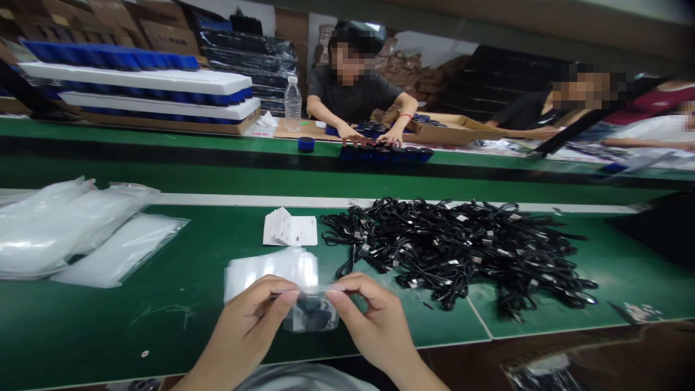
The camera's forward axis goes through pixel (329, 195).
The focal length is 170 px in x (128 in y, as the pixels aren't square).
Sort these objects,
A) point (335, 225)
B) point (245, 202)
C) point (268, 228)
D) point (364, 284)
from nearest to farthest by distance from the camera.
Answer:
point (364, 284) < point (268, 228) < point (335, 225) < point (245, 202)

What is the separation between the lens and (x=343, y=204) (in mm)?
419

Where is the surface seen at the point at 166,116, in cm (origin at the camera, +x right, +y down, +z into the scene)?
(-56.5, -36.3, 59.1)

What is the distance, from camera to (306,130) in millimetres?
770

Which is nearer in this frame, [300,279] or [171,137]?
[300,279]

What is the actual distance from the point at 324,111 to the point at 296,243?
0.64 metres

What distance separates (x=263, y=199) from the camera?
40.9 centimetres

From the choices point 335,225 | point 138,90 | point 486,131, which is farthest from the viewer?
point 486,131

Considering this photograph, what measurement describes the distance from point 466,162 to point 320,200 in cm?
75.7

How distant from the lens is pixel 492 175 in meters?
1.02

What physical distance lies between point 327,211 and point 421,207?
0.21 m

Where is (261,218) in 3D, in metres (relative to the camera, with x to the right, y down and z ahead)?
(-0.143, 0.066, 0.364)

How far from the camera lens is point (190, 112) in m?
0.58

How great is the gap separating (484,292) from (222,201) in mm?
573

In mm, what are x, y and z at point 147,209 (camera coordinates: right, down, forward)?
(-370, 40, 347)

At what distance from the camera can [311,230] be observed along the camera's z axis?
0.34 metres

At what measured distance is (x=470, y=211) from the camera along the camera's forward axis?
0.36m

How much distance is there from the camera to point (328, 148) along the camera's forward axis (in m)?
0.65

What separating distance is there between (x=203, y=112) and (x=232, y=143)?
146mm

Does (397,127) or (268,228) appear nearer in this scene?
(268,228)

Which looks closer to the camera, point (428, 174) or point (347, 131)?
point (347, 131)

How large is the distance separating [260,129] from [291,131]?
13.4 centimetres

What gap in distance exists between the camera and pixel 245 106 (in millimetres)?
659
